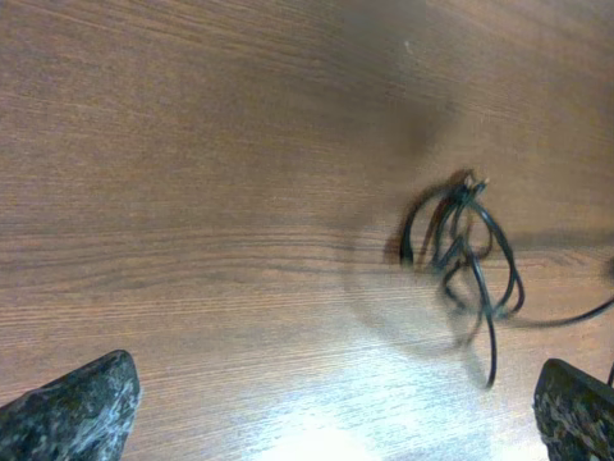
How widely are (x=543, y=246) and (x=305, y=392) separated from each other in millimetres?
362

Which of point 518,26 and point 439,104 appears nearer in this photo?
point 439,104

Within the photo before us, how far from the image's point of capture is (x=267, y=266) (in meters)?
0.333

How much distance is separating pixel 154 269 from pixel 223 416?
0.122 meters

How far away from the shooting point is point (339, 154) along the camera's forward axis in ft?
1.198

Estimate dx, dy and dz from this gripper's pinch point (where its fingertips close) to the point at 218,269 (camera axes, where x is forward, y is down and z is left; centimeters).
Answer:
(22.0, -0.5, 7.3)

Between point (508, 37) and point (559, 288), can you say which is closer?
point (508, 37)

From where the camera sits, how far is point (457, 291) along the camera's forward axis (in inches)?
16.99

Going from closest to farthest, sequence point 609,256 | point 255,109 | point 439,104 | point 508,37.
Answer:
point 255,109 → point 439,104 → point 508,37 → point 609,256

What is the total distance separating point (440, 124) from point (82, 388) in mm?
413

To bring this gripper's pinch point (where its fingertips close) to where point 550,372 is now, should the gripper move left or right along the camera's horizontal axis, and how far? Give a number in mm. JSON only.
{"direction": "right", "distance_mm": 46}

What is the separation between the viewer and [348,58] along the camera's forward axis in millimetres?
371

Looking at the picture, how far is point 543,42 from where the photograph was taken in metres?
0.511

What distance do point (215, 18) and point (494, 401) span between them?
478 millimetres

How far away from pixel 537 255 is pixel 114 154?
0.478m

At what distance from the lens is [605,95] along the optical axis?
58.7cm

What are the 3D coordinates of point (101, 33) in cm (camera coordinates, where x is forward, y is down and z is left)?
(28.2, -12.8, 13.3)

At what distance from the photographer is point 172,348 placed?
11.77 inches

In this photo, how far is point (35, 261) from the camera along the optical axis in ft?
0.865

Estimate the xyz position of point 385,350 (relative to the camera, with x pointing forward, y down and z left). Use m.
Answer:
(0.386, 0.113, -0.075)

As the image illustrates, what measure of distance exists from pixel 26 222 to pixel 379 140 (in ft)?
0.910

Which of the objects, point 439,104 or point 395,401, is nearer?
point 395,401

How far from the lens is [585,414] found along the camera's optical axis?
7.4 cm

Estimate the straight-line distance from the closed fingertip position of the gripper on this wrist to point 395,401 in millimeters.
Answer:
333

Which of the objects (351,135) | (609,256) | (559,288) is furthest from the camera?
(609,256)

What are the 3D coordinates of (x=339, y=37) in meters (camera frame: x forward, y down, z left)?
(0.367, -0.171, -0.029)

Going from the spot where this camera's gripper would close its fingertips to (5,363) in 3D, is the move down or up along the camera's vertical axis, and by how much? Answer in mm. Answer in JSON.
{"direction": "down", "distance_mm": 44}
